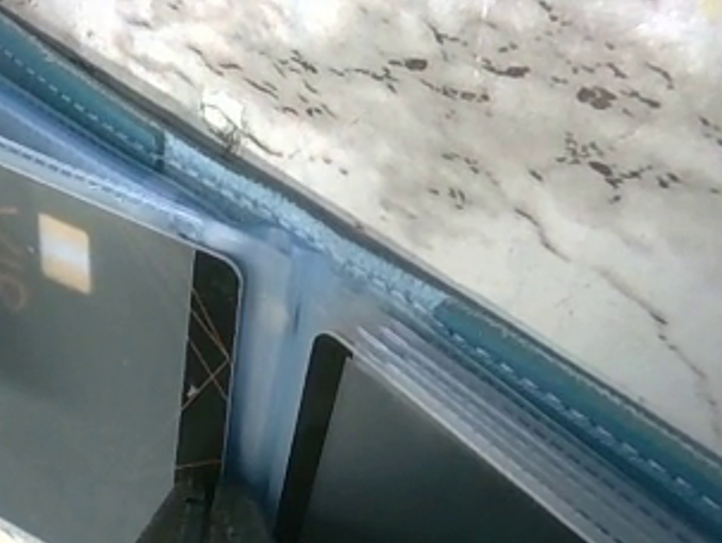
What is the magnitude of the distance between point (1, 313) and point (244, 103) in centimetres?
5.6

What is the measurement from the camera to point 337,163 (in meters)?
0.111

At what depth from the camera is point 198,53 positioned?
0.119 m

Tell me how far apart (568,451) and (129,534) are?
0.299 feet

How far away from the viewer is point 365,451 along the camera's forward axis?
0.111 meters

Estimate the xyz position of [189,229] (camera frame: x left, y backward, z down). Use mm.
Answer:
(22, -117, -5)

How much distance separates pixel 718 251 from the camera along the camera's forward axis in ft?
0.285

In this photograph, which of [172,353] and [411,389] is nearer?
[411,389]

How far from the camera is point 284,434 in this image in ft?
0.398

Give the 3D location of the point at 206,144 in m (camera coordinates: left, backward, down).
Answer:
(0.021, -0.124, -0.017)

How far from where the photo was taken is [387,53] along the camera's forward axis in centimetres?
10.1

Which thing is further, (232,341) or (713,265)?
(232,341)

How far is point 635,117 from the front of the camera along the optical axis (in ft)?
0.287

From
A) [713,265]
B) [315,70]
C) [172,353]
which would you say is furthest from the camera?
[172,353]

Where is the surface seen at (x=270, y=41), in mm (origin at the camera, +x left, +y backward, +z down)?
(11, -111, -26)

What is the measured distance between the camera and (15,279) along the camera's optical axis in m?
0.137

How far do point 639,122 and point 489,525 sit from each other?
44mm

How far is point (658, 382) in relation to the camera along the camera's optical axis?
95 mm

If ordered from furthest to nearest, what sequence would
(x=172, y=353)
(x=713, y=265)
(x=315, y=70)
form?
1. (x=172, y=353)
2. (x=315, y=70)
3. (x=713, y=265)

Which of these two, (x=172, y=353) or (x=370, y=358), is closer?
(x=370, y=358)

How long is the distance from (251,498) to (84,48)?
68 millimetres

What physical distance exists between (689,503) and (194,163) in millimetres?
71

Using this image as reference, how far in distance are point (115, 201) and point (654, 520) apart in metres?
0.074
